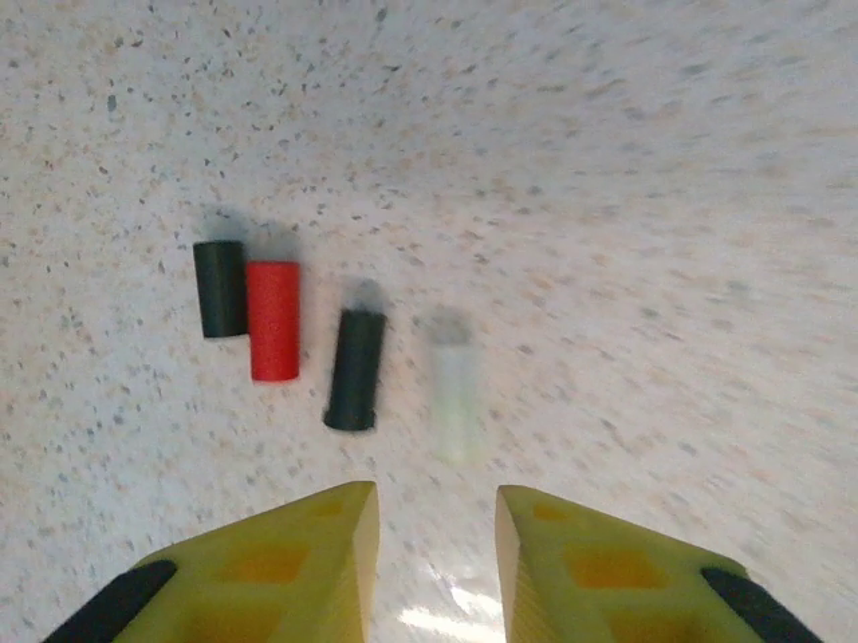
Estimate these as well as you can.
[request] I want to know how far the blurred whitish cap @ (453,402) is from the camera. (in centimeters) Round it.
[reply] Approximately 17 cm.
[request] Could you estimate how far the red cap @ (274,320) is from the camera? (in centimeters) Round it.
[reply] That's 16 cm.
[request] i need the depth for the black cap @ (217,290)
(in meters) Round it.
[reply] It's about 0.16 m away.
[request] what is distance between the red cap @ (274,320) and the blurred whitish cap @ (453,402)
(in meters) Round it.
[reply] Approximately 0.06 m.
